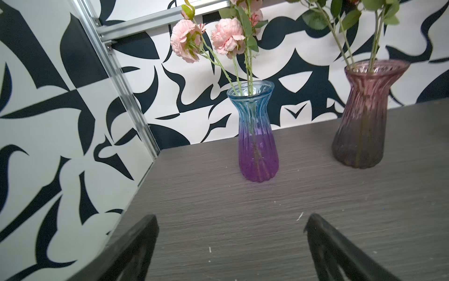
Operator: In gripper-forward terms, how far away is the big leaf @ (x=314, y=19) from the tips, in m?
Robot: 0.347 metres
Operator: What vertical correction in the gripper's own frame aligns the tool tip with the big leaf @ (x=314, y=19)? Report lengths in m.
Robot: up: 0.145 metres
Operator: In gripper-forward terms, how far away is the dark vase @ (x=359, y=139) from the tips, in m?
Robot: 0.248 metres
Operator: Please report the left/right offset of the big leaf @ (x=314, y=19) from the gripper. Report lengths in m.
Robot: right: 0.185 metres
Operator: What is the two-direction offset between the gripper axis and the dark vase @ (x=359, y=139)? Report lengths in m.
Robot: right: 0.293 metres / down: 0.080 metres
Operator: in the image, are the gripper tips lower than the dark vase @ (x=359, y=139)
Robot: yes
